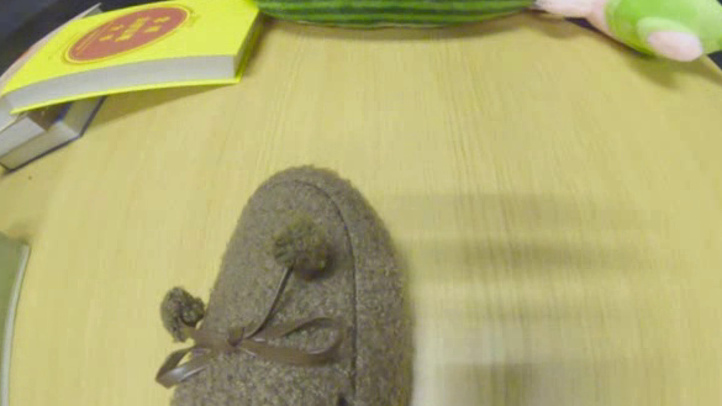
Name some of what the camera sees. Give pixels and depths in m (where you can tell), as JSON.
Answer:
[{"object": "yellow book", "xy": [136, 49], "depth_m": 0.335}, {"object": "pink-and-green plush toy", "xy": [648, 9]}, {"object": "fuzzy brown shoe", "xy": [302, 348]}, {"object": "wooden table", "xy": [636, 262], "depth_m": 0.200}]

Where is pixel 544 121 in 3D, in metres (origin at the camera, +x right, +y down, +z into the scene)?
(0.130, -0.076, 0.273)

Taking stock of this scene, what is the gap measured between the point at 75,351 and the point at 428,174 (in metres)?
0.293

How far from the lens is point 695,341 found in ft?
0.539

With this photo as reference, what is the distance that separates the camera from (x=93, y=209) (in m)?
0.317

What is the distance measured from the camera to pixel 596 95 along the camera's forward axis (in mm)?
286

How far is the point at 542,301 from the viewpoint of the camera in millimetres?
195

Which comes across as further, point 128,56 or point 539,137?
point 128,56

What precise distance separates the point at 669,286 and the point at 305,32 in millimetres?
417

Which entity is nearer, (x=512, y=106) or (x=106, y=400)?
(x=106, y=400)

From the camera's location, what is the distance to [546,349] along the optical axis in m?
0.179

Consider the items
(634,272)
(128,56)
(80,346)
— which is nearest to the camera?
(634,272)

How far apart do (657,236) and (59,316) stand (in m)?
0.443

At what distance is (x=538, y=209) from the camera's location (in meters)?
0.230

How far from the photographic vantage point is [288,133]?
30.9 centimetres

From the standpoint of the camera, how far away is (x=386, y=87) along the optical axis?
1.050 feet

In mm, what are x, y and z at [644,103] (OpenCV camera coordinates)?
(234, -121, 280)

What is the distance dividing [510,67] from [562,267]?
0.210 metres
